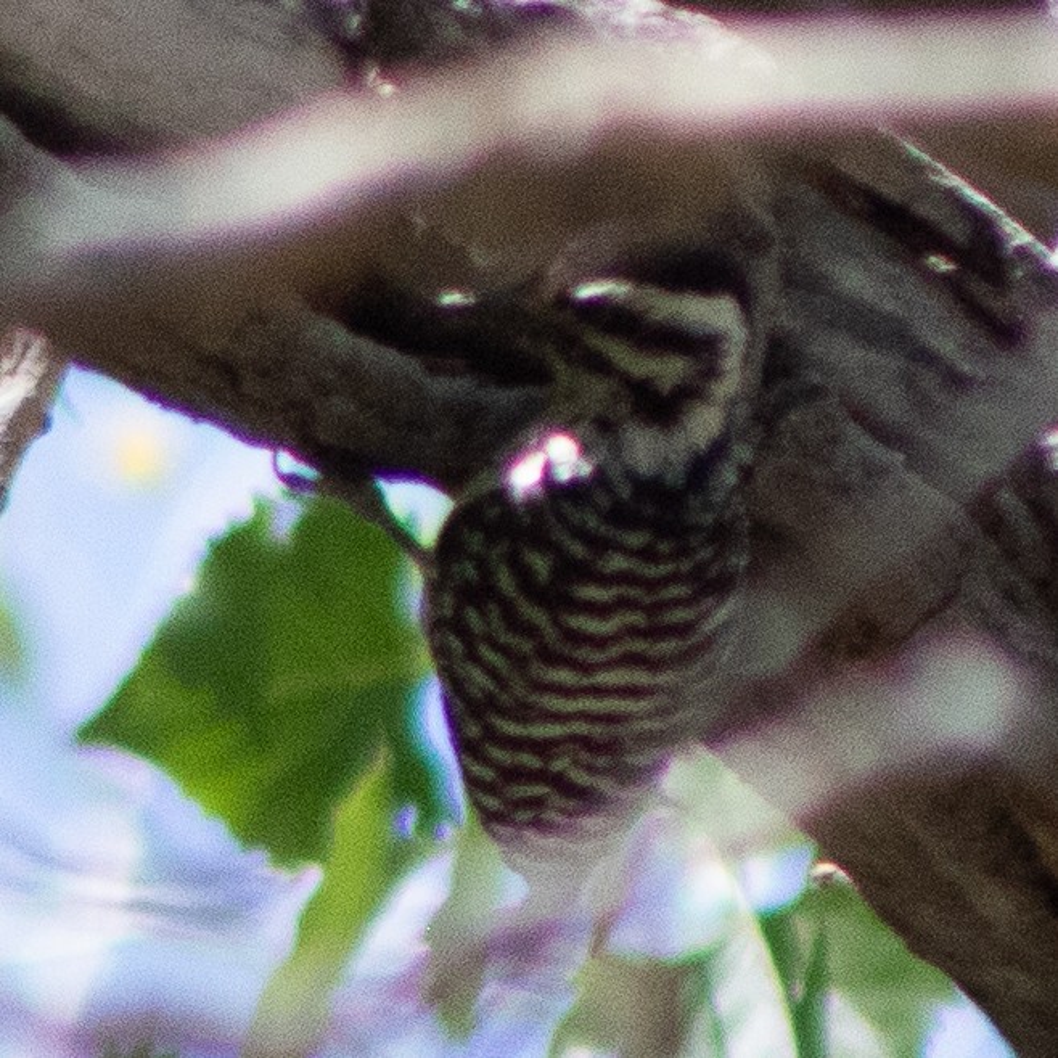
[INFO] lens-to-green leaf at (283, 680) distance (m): 0.57
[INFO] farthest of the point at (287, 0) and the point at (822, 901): point at (822, 901)
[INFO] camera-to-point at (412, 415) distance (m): 0.52
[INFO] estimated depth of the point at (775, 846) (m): 0.56
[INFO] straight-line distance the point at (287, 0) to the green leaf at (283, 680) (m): 0.15
